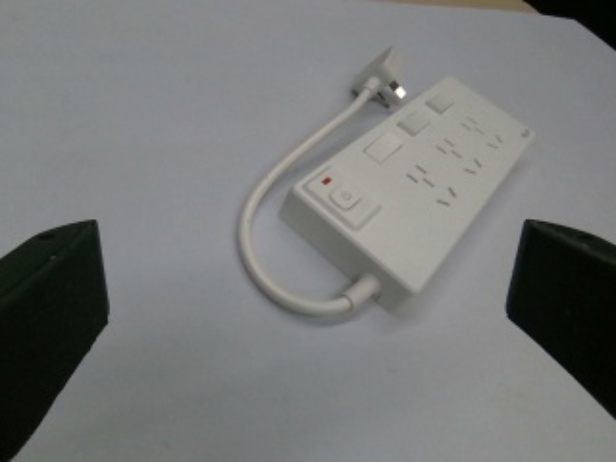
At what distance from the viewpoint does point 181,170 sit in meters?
0.24

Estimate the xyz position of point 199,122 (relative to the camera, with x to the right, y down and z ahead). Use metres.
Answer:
(-0.071, -0.071, 0.268)

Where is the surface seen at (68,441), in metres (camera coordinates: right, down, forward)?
(-0.089, 0.079, 0.148)

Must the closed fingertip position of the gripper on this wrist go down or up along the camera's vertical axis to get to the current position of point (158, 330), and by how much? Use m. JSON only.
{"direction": "down", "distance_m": 0.037}

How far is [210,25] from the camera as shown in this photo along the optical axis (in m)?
0.34

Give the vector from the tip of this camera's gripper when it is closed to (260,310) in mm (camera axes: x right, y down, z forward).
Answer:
(-25, 32, 90)

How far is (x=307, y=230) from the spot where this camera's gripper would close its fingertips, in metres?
0.12

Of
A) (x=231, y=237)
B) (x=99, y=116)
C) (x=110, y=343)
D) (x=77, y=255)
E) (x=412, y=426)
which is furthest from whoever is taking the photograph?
(x=99, y=116)

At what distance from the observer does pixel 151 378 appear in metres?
0.17

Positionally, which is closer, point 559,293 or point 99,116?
point 559,293

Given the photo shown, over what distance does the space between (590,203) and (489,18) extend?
29.6 cm

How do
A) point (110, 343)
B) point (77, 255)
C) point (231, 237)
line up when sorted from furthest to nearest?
1. point (231, 237)
2. point (110, 343)
3. point (77, 255)

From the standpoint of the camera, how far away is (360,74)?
34.8cm

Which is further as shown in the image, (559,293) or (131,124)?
(131,124)

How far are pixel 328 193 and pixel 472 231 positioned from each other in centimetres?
11.3

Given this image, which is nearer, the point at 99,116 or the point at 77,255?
the point at 77,255

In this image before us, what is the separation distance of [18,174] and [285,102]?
180 millimetres

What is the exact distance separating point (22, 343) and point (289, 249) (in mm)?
173

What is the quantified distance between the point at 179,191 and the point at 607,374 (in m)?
0.20

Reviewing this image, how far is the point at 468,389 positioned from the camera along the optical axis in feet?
0.71

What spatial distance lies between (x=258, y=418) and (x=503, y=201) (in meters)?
0.23

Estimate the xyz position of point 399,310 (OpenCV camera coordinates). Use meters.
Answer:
(0.049, 0.043, 0.228)

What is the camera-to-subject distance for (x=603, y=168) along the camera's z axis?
1.275 feet

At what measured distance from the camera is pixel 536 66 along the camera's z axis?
0.48 meters

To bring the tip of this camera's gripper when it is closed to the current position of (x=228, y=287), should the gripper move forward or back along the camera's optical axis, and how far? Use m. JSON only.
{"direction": "forward", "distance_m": 0.092}

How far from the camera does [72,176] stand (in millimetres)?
214

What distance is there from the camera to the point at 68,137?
22.8 cm
